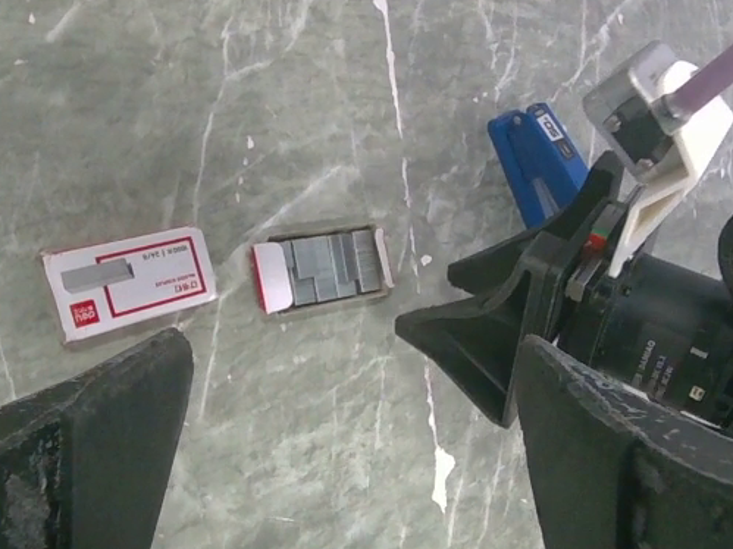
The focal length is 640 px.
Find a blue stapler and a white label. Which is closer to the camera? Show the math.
Blue stapler: at (533, 162), depth ≈ 42.5 cm
White label: at (128, 284), depth ≈ 27.4 cm
Compare the depths: 27.4 < 42.5
Closer: white label
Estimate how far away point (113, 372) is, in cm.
11.0
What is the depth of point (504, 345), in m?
0.28
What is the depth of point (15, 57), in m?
0.27
